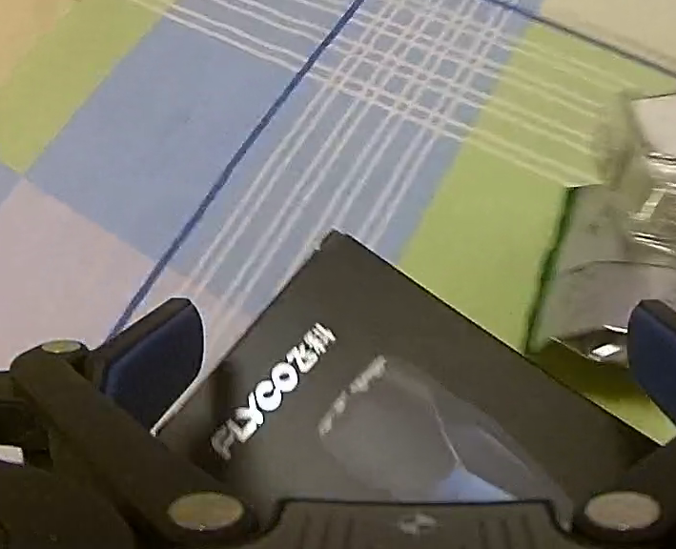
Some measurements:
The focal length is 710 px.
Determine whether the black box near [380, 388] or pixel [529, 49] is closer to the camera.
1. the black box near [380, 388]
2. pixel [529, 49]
1. the black box near [380, 388]
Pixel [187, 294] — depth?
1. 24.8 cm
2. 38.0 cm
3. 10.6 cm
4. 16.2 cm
1. 24.8 cm
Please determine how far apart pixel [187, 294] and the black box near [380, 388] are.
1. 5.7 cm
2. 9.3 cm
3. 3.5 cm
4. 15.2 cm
2. 9.3 cm
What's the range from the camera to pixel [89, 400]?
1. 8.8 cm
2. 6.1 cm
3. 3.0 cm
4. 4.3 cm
1. 8.8 cm
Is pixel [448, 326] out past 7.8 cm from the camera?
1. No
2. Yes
2. Yes
